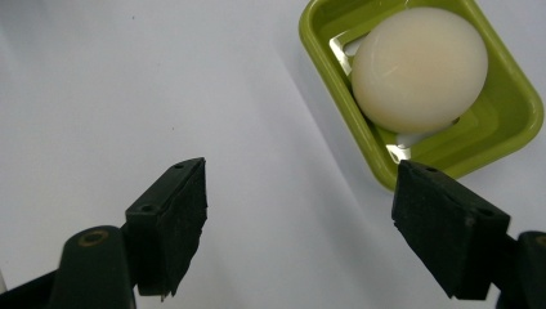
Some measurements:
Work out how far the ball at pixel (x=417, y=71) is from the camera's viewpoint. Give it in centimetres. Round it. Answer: 14 centimetres.
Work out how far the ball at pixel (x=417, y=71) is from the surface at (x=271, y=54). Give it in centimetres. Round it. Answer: 10 centimetres.
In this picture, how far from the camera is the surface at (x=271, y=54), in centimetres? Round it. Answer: 20 centimetres.
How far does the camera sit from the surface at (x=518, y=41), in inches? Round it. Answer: 7 inches.
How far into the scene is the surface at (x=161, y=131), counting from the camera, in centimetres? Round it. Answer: 20 centimetres.
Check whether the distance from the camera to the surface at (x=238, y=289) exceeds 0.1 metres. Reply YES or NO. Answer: YES.
